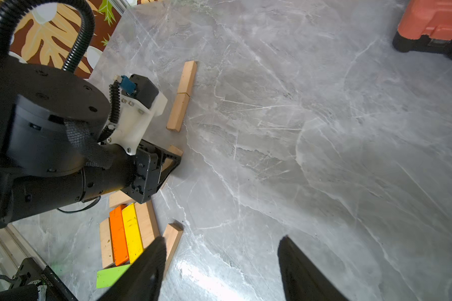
* **the green block lateral side vs the fingertips:** left
* **the orange plank at (118, 238) left/right of gripper:** left
* **TCP advance needed to reach the green block:** 10.2 centimetres
* **vertical fingertip jog to the green block in wrist frame:** 21.5 centimetres down
* **TCP advance needed to reach the orange plank at (118, 238):** 13.7 centimetres
